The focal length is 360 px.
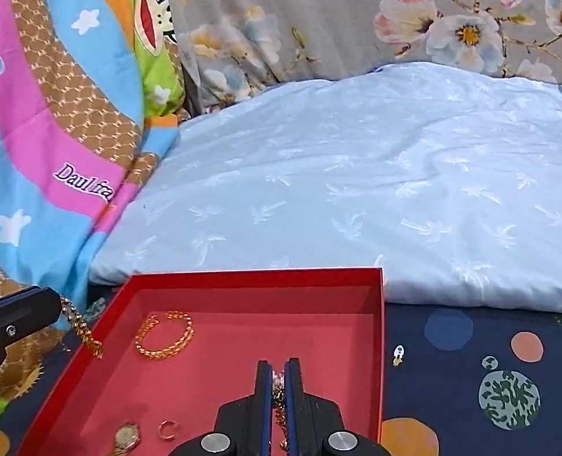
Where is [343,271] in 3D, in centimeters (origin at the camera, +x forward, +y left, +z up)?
(27.8, -5.0, -3.3)

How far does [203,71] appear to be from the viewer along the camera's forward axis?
1.004 m

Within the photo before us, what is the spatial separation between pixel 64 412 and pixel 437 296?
323 mm

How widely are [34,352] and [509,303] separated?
48.2 centimetres

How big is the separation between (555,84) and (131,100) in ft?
3.528

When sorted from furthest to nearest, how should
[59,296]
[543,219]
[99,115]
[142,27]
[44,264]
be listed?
[142,27] > [99,115] > [44,264] > [543,219] > [59,296]

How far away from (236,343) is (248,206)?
0.616 ft

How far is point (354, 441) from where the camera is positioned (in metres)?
0.070

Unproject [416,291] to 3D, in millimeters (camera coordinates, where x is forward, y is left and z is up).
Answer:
(281, -114, -51)

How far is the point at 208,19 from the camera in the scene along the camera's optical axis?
929 millimetres

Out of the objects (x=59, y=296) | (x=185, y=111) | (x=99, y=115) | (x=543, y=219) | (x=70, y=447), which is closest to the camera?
(x=59, y=296)

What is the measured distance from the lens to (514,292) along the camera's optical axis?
0.249 m

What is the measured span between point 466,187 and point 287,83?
73.8 centimetres

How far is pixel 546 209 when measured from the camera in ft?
1.094

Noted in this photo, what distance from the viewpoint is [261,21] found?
908 millimetres

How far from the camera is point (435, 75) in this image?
82.8cm

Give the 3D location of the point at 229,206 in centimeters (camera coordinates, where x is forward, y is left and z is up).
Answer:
(44.1, 6.4, 2.7)

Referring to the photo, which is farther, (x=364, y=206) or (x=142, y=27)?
(x=142, y=27)

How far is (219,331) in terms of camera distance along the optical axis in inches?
12.17

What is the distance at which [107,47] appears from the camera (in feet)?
2.003

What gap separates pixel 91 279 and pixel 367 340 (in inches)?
13.01

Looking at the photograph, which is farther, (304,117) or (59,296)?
(304,117)
